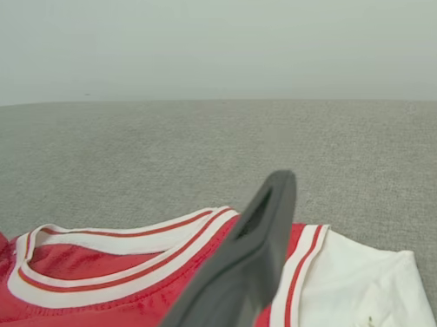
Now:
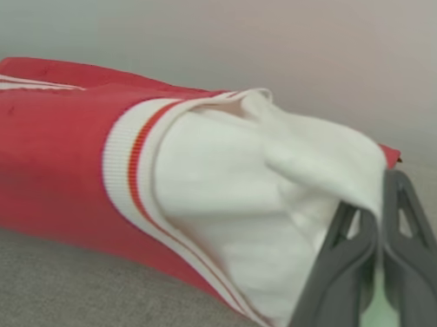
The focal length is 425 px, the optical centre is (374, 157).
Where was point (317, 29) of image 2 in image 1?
[381, 39]
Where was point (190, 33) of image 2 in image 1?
[298, 57]
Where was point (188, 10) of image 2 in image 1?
[297, 42]
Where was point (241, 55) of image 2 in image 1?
[332, 66]
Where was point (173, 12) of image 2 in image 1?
[287, 45]
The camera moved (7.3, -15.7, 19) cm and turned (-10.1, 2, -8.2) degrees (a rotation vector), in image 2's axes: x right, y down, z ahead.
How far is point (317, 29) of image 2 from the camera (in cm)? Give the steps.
Same point in image 1: (381, 39)
Lens distortion: small
Corrected for the turn = (381, 39) rotated by (10.1, -2, 8.2) degrees = (390, -45)
Disparity in y = -45 - 29 = -74 px
Pixels from centre = -45 - 157 = -202 px
Depth = (focal length × move down - pixels from centre × move ahead) / disparity = (425 × (-15.7) - (-202) × 19) / (-74) = (-6672.5 - (-3838)) / (-74) = -2834.5 / (-74) = 38.3 cm
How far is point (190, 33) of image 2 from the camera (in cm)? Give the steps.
Same point in image 1: (298, 57)
Lens distortion: small
Corrected for the turn = (298, 57) rotated by (10.1, -2, 8.2) degrees = (299, -39)
Disparity in x = 299 - 190 = 109 px
Pixels from centre = 299 - 374 = -75 px
Depth = (focal length × move right - pixels from centre × move ahead) / disparity = (425 × 7.3 - (-75) × 19) / 109 = (3102.5 - (-1425)) / 109 = 4527.5 / 109 = 41.5 cm
